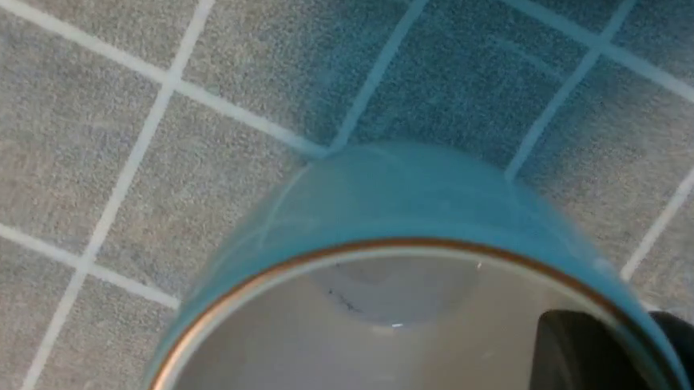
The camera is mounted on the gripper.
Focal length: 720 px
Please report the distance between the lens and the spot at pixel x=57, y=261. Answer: It's about 16.2 cm away.
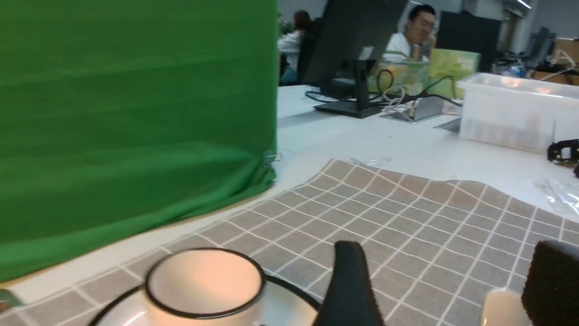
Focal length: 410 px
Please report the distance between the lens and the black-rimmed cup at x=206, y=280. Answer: It's about 27.9 cm away.
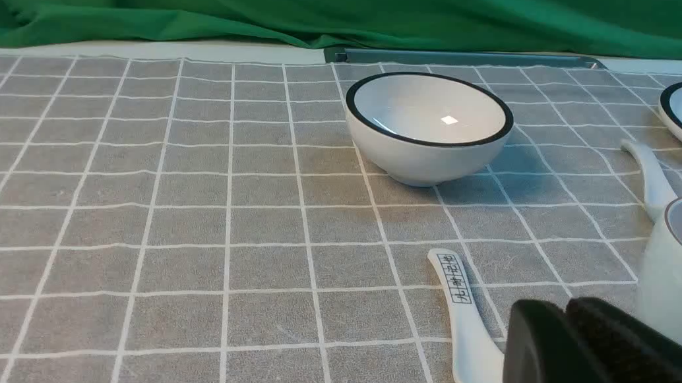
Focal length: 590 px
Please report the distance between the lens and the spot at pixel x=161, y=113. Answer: It's about 48.2 cm away.
